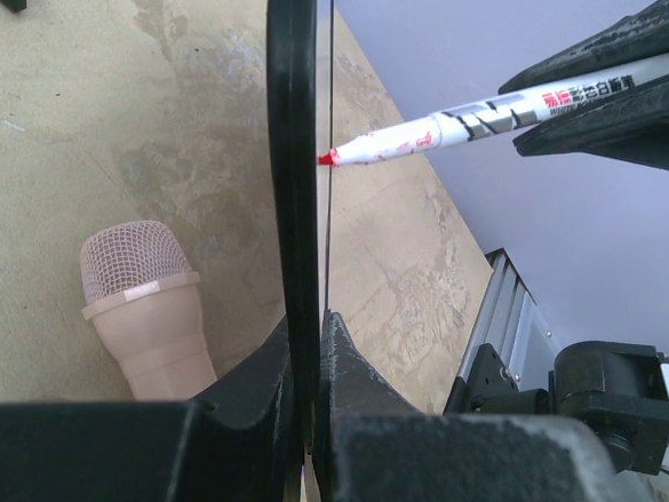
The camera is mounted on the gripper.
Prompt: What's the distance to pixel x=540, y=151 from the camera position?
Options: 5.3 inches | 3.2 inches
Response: 5.3 inches

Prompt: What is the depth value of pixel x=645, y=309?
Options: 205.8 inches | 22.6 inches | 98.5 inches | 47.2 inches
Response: 22.6 inches

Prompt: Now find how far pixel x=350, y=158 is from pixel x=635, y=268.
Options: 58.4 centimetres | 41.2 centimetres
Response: 58.4 centimetres

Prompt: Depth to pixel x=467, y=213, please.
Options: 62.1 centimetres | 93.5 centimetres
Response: 62.1 centimetres

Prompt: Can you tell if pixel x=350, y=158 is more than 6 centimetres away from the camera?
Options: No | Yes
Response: Yes

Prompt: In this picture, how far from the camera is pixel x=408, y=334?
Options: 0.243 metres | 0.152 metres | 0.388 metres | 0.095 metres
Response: 0.388 metres

